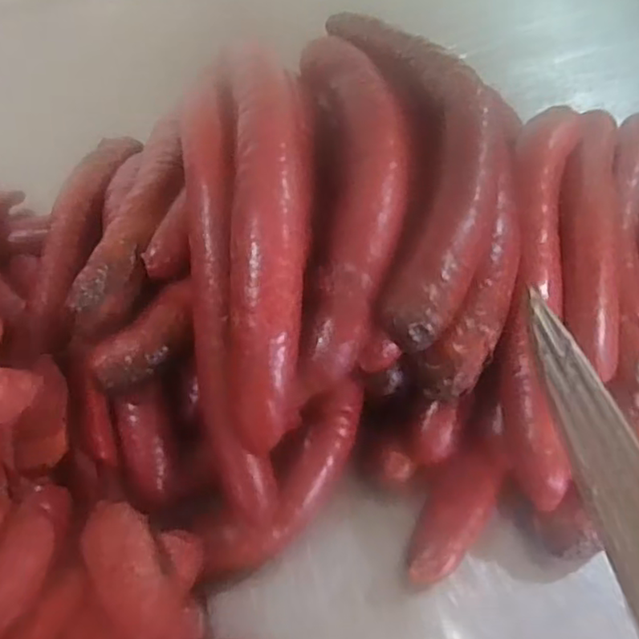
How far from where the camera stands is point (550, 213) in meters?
0.432

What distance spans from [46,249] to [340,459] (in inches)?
10.08

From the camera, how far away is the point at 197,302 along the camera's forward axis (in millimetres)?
338

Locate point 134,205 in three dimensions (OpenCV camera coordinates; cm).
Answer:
(-11.9, -7.3, 37.9)

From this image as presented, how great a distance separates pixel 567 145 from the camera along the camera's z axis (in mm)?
480

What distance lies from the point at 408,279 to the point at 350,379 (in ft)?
0.331

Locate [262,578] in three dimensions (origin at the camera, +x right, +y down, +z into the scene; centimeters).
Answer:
(-3.7, 15.8, 40.3)

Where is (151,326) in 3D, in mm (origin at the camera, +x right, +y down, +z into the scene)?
(-96, 3, 345)

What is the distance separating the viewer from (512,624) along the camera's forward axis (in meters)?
0.399

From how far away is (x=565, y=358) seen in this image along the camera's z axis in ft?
0.873

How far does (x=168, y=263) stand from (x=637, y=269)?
324mm

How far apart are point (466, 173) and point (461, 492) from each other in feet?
0.641

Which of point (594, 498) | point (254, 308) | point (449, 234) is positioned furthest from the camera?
point (449, 234)

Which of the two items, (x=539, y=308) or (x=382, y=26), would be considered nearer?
(x=539, y=308)

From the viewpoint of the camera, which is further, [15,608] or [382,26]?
[382,26]

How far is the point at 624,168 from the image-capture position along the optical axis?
19.95 inches

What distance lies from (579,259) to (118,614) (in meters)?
0.345

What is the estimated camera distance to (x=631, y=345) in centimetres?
39.5

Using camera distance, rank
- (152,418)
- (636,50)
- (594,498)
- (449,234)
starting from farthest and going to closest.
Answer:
1. (636,50)
2. (152,418)
3. (449,234)
4. (594,498)

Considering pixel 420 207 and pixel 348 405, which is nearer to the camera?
pixel 420 207

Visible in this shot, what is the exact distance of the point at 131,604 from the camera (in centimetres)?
33.1

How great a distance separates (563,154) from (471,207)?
0.174 m

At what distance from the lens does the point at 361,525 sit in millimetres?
420
